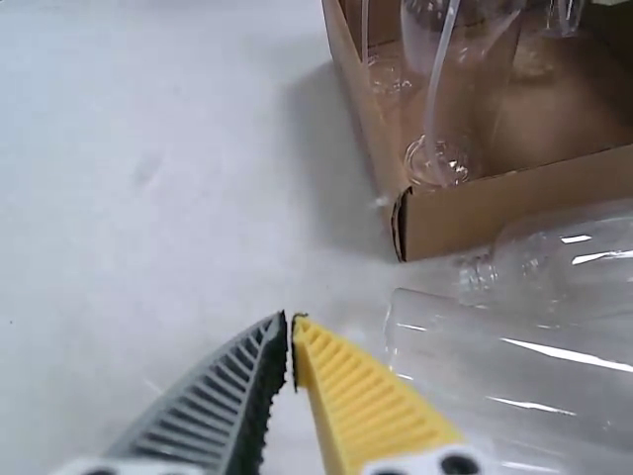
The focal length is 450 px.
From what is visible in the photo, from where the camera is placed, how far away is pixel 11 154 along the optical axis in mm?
344

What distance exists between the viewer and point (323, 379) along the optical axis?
4.16 inches

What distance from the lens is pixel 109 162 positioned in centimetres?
32.0

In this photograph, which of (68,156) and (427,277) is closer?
(427,277)

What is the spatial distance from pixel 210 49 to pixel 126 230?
0.585 ft

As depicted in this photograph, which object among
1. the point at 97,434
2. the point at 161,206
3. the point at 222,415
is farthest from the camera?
the point at 161,206

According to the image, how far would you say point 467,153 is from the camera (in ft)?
0.868

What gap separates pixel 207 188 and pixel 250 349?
7.60 inches

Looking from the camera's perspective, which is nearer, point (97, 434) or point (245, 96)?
point (97, 434)

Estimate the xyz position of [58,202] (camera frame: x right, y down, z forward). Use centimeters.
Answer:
(-17.7, -2.6, 30.7)

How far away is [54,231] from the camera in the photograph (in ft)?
0.958

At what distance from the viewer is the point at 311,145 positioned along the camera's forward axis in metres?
0.289

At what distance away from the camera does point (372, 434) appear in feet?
0.289

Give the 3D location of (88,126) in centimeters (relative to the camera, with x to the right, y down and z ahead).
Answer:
(-17.7, -8.8, 34.6)

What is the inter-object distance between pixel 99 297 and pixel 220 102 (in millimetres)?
164

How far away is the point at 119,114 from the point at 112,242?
123 millimetres

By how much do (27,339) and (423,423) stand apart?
0.247 meters

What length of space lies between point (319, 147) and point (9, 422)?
228 millimetres

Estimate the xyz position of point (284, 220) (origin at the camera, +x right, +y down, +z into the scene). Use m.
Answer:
(-0.020, -0.012, 0.266)

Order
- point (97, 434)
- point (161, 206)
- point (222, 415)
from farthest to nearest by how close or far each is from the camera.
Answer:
point (161, 206) > point (97, 434) > point (222, 415)

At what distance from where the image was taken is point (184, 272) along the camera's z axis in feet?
0.841

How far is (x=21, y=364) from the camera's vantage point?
0.245 meters
